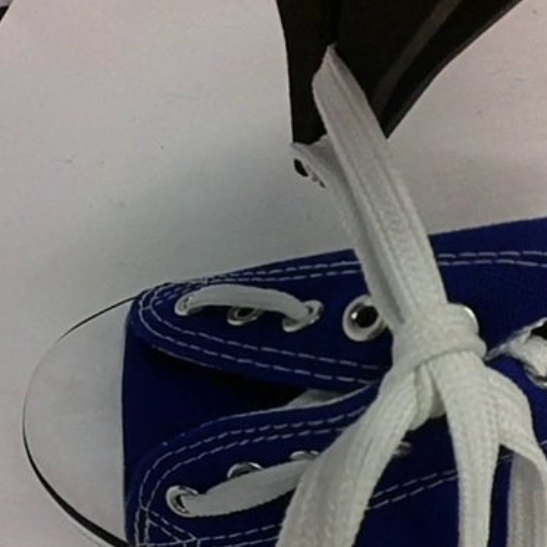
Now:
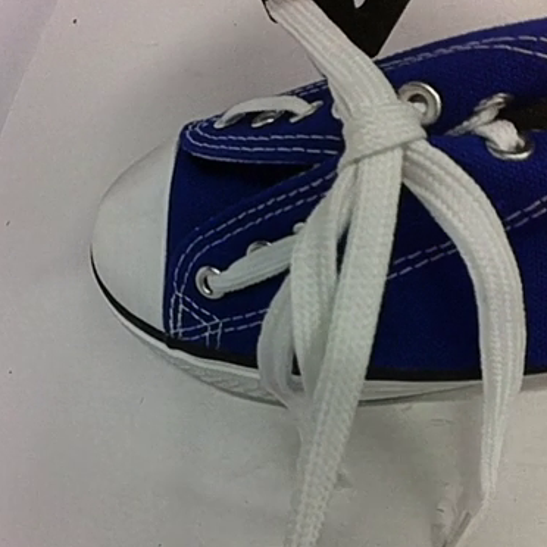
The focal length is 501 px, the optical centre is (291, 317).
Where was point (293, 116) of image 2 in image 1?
[287, 321]
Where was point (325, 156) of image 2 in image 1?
[339, 384]
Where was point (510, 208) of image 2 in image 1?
[545, 435]
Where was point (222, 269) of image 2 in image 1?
[200, 491]
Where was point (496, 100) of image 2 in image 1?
[538, 324]
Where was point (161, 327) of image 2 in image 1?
[123, 537]
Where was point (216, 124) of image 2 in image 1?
[178, 307]
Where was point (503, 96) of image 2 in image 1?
[546, 319]
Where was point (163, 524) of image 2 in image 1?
out of view
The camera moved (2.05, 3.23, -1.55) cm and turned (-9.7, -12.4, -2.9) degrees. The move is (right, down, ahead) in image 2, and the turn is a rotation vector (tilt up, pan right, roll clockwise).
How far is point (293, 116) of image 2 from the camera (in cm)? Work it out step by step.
Same point in image 1: (287, 321)
Lens distortion: too large to triangulate
Depth ≈ 11.4 cm
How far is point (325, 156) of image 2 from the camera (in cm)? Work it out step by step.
Same point in image 1: (339, 384)
Lens distortion: too large to triangulate
Depth ≈ 10.5 cm
